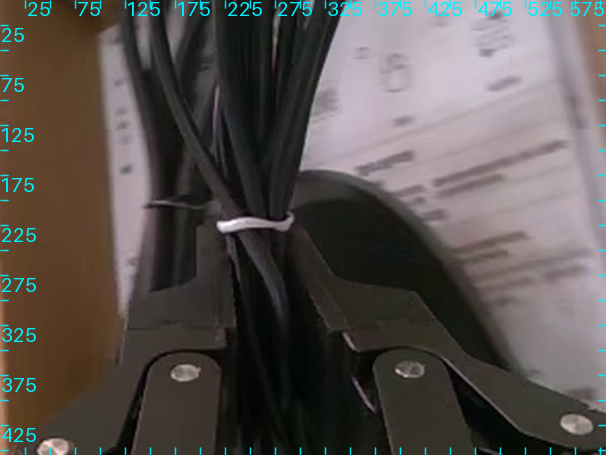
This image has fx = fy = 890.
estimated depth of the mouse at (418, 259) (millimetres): 245
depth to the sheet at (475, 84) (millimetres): 260
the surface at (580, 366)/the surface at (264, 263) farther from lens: surface at (580, 366)
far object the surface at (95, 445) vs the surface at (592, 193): surface at (592, 193)
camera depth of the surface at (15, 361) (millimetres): 279
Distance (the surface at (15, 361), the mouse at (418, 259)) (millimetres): 132
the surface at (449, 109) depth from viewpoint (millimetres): 263
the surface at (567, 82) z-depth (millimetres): 246
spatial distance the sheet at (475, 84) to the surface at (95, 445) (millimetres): 183
